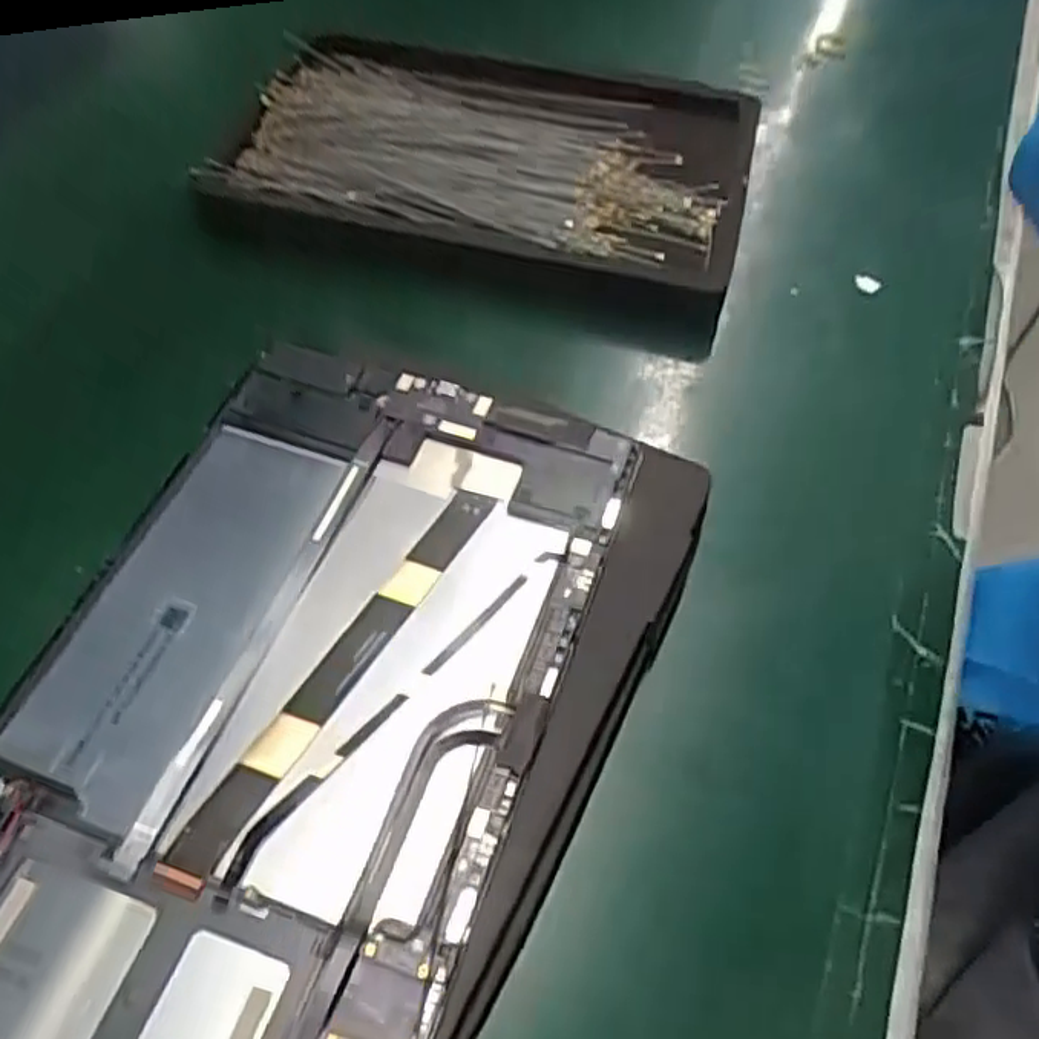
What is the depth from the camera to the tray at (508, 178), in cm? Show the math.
Edges: (189, 167), (720, 315)
Real span across the line of sight ≈ 26.8 cm
Span in pixels = √((720 − 189)² + (315 − 167)²) = 551 px
Focal length ≈ 900 px
Distance from the camera = focal length × real span / span in pixels = 900 × 26.8 / 551 = 43.8 cm
